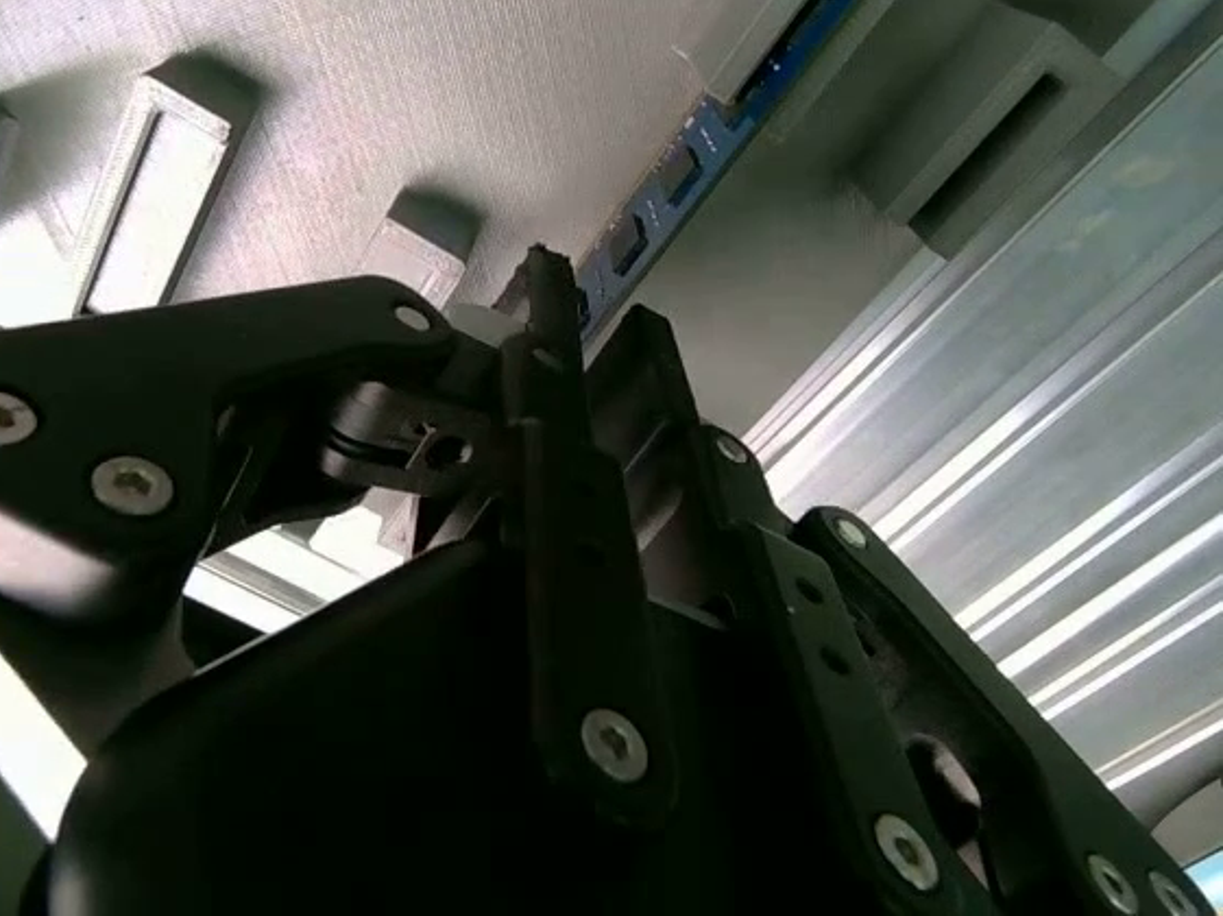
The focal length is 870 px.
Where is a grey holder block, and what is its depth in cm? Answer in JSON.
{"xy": [1016, 88], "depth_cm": 12.6}
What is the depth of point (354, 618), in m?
0.076
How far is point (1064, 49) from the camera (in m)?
0.123
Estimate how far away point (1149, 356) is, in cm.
18.2
